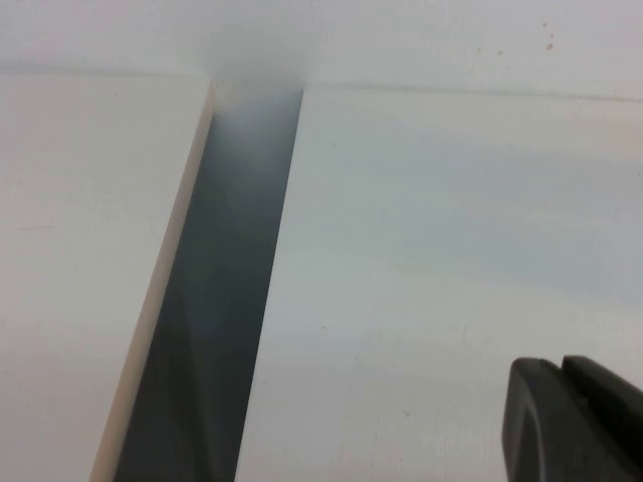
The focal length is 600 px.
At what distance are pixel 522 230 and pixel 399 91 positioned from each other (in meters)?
0.22

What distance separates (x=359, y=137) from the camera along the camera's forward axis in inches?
21.88

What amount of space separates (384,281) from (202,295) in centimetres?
41.8

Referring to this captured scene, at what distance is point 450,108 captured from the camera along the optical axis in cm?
59.8

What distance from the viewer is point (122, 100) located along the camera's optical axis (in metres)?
0.60

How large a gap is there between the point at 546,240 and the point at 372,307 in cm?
15.1

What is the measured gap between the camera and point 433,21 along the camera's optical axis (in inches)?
21.79

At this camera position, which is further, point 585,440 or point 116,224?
point 116,224

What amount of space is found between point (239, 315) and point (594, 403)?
73.1 centimetres

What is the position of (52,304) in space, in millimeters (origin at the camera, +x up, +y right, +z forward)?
(-37, -174, 403)

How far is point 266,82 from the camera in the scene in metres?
0.61

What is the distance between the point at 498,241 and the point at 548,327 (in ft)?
0.27

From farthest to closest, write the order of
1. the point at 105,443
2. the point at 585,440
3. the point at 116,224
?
the point at 116,224, the point at 105,443, the point at 585,440

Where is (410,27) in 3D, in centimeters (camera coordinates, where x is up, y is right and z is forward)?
(20.3, 8.5, 55.8)

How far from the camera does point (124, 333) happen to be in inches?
15.28

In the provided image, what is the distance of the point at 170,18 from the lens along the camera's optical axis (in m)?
0.56

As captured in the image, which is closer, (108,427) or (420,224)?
(108,427)

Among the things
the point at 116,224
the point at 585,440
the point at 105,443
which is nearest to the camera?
the point at 585,440

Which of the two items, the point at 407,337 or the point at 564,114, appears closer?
the point at 407,337

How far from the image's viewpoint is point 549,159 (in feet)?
1.76

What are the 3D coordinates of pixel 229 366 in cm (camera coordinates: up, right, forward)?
(-15.4, -11.6, 79.9)

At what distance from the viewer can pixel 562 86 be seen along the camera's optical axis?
1.951 feet

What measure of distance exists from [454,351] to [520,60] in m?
0.33
